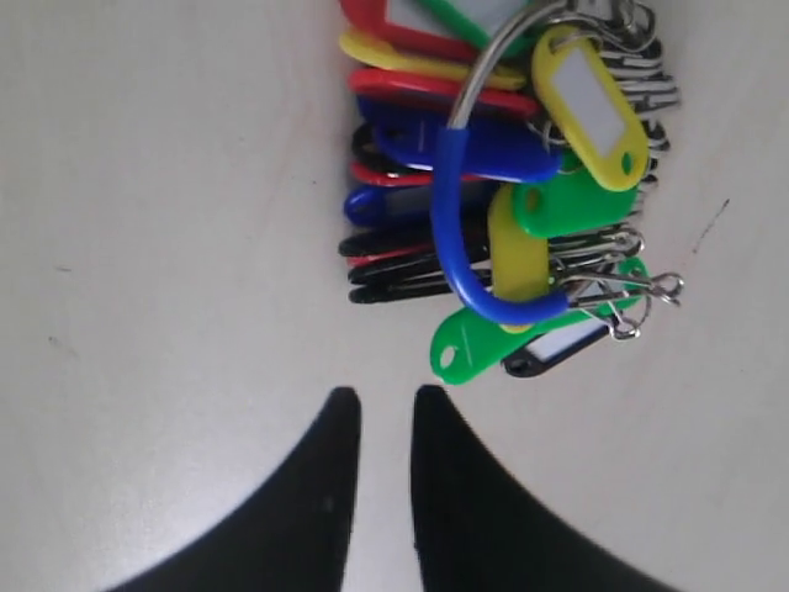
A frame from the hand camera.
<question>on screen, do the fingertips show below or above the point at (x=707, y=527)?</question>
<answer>Above.</answer>
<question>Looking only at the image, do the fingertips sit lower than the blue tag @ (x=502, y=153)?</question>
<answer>Yes.</answer>
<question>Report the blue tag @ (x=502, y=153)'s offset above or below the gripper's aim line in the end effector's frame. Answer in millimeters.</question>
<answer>48 mm up.</answer>
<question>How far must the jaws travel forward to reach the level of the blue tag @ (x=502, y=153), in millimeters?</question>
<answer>42 mm.</answer>
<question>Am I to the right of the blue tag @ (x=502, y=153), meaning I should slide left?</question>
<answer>No.</answer>
